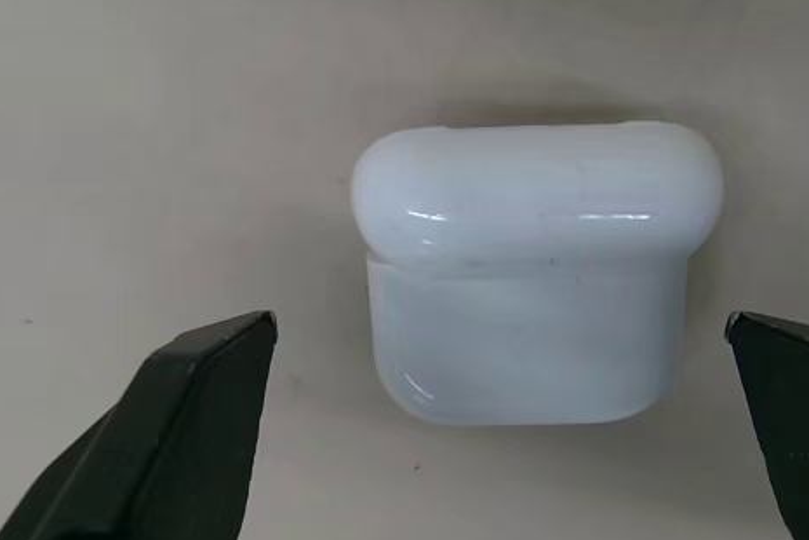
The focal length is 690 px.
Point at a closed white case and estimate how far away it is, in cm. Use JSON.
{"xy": [534, 274], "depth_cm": 9.4}
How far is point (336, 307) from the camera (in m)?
0.11
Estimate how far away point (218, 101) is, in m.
0.11
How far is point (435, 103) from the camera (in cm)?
10.7
